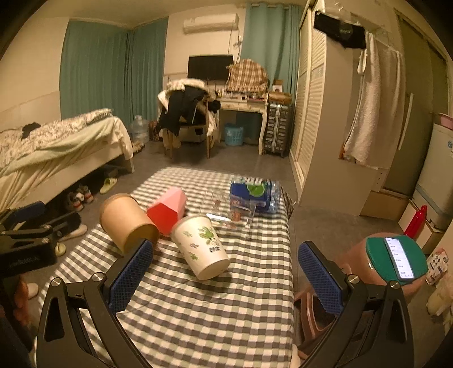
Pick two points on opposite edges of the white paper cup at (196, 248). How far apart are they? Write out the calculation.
Real size ≈ 5.7 cm
Edge pixels: (184, 257), (217, 235)
Size in pixels = √((217 − 184)² + (257 − 235)²) = 40 px
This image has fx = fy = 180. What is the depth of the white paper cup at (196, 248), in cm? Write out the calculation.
Depth = focal length × real size / size in pixels = 180 × 5.7 / 40 = 25.6 cm
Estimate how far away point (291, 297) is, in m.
0.21
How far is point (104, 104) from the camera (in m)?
2.35
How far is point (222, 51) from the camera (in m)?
2.08
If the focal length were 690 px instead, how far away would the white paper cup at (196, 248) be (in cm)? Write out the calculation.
Depth = focal length × real size / size in pixels = 690 × 5.7 / 40 = 98.3 cm
